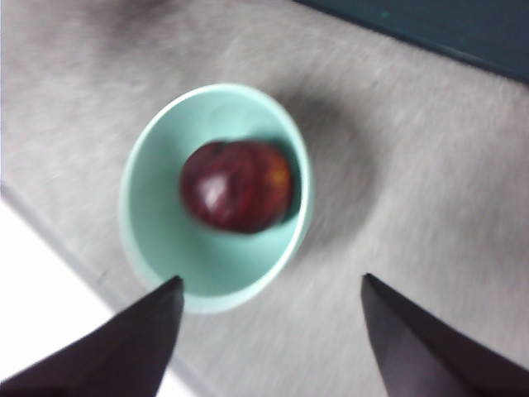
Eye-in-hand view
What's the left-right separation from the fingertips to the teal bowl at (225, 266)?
Left by 0.029 metres.

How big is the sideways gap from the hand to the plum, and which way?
Left by 0.019 metres.

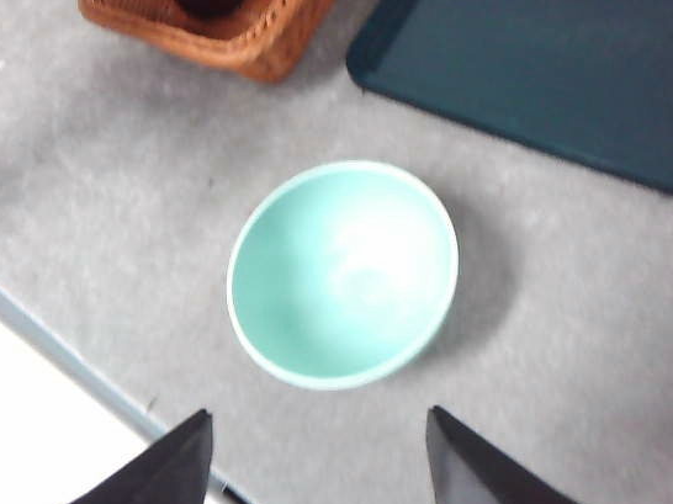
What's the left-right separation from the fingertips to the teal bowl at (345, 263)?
Right by 0.016 metres.

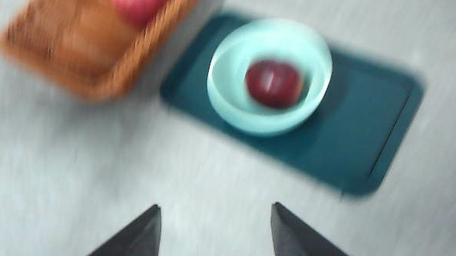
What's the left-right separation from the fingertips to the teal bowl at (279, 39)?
Right by 0.071 metres.

